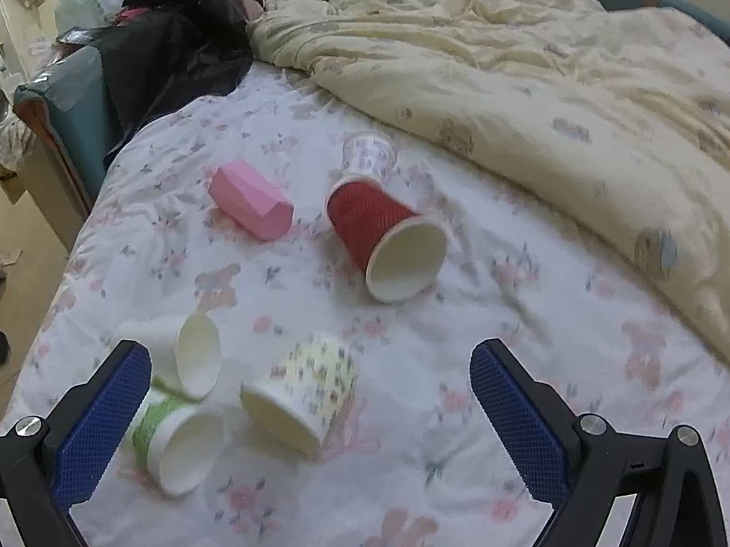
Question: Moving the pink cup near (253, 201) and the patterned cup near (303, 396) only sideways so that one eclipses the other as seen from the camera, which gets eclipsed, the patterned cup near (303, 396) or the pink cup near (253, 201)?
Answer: the pink cup

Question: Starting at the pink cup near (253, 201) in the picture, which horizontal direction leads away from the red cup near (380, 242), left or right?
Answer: left

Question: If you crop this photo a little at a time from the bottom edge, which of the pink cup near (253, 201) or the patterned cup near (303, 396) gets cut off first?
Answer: the patterned cup

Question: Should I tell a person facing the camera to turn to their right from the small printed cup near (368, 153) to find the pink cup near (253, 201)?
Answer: yes

